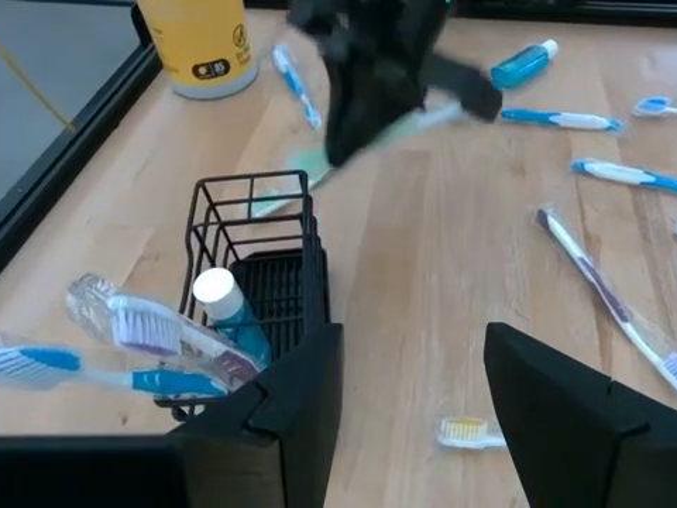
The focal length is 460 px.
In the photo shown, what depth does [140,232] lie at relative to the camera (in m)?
0.422

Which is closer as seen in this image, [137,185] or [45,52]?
[137,185]

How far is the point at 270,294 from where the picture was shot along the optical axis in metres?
0.361

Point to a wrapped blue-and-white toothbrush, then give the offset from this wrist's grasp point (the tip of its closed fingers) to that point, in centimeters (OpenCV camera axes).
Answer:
[71, 370], offset (-11.0, 2.0, 5.5)

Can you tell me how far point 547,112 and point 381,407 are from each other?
1.160ft

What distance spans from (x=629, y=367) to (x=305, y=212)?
0.247 m

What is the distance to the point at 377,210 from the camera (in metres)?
0.412

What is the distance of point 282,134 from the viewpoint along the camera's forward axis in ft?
1.606

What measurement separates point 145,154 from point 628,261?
1.532 ft

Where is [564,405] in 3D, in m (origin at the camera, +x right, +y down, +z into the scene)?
(0.035, 0.023, 0.068)

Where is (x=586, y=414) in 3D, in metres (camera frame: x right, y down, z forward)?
(0.035, 0.023, 0.062)

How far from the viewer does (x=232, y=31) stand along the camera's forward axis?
1.630ft

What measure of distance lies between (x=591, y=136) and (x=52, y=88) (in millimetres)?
2440

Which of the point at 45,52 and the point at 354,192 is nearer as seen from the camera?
the point at 354,192

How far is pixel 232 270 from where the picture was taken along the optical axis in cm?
37.5

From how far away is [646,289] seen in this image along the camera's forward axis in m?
0.337

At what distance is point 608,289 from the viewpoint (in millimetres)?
335

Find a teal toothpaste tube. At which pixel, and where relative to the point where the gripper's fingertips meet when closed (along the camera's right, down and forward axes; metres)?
(229, 318), offset (-0.079, 0.016, 0.154)

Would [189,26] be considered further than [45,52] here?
No
